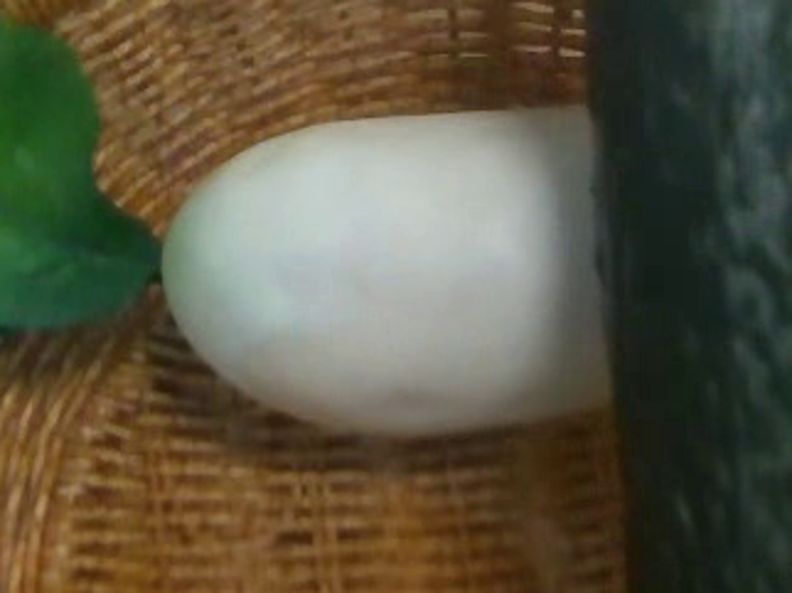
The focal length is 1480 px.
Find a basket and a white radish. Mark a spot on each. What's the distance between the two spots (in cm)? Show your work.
Basket: at (62, 540), depth ~ 30.8 cm
White radish: at (384, 276), depth ~ 26.2 cm
Difference in the image plane ~ 8.6 cm
Depth difference = 30.8 - 26.2 = 4.6 cm
Straight-line distance = sqrt(difference in the image plane**2 + depth difference**2) = sqrt(8.6**2 + 4.6**2) = 9.8 cm
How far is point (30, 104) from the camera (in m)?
0.284
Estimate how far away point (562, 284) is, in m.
0.262
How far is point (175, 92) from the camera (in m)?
0.315
